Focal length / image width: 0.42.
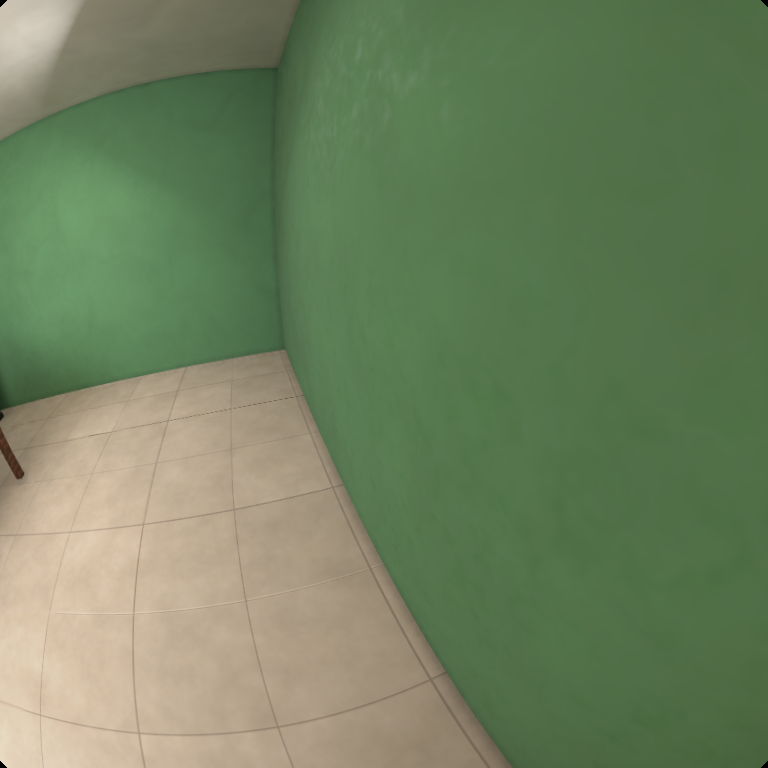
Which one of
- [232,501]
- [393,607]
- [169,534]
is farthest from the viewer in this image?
[232,501]

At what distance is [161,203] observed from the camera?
189.8 cm

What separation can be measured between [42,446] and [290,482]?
202.0cm

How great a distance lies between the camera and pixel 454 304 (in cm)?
41.8

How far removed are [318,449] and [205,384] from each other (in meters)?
1.27

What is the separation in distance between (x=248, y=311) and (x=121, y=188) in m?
1.64

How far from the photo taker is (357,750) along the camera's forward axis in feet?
1.44

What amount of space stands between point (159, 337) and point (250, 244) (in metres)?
1.14

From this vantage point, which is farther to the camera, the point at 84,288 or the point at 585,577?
the point at 84,288

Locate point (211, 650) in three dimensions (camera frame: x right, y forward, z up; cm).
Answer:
(-53.0, 65.6, -81.8)

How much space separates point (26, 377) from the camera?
1774 millimetres

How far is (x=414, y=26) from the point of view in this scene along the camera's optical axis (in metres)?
0.30

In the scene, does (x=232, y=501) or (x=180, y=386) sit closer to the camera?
(x=232, y=501)

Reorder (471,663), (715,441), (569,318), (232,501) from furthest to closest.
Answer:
(232,501)
(471,663)
(569,318)
(715,441)

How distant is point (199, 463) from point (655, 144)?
72.82 inches

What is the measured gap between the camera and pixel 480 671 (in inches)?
18.92

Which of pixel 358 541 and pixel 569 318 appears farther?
pixel 358 541

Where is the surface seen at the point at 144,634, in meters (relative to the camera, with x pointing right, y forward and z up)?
(-0.793, 0.630, -0.829)

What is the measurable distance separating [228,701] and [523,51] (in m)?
1.40

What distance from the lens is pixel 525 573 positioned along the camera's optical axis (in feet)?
1.15

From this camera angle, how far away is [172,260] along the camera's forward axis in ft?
7.04

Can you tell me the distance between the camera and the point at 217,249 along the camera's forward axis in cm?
227.8

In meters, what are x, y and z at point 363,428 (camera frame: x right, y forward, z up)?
(-0.059, 0.923, -0.128)
